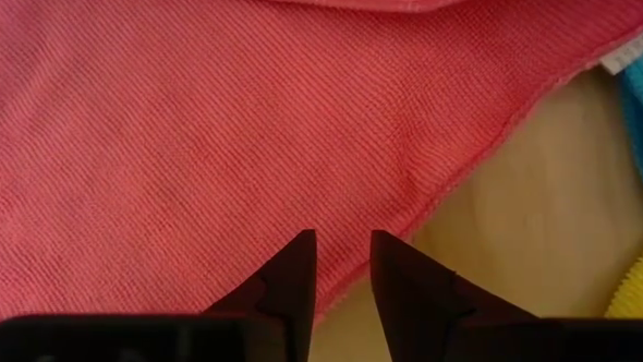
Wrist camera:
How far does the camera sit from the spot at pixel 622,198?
Roughly 11.9 centimetres
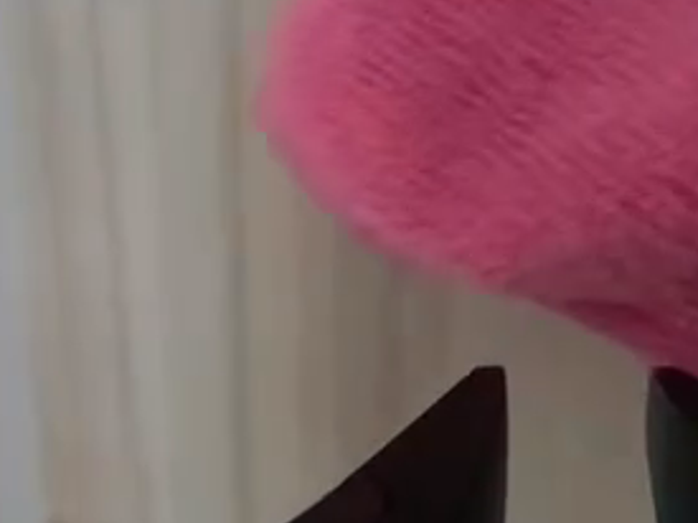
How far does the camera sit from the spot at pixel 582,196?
Roughly 10.5 centimetres
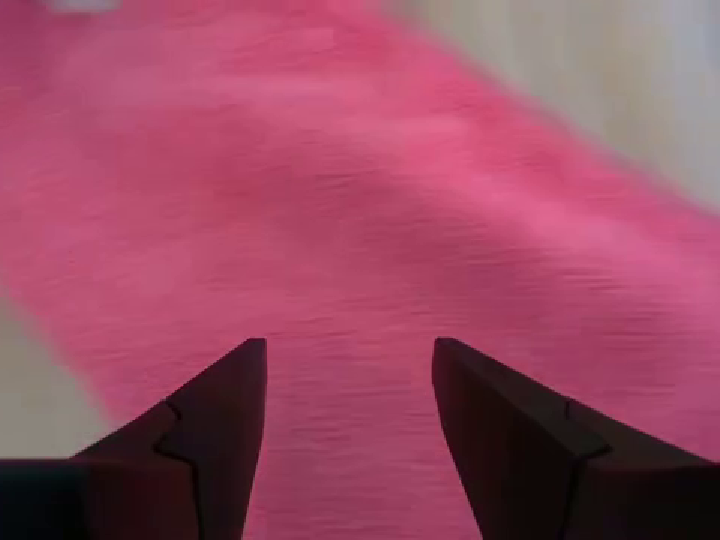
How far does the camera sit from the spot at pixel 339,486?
Roughly 13.1 centimetres
